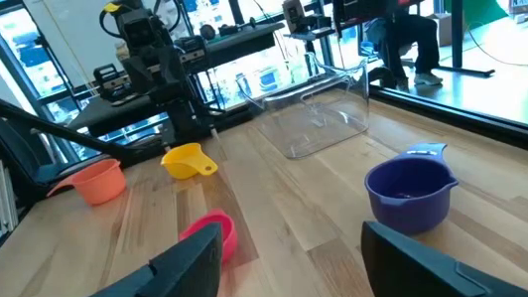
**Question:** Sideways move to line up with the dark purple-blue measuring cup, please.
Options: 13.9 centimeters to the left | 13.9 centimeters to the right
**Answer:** 13.9 centimeters to the right

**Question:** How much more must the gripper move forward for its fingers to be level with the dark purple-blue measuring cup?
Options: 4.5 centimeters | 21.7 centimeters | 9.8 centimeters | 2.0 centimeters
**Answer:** 21.7 centimeters

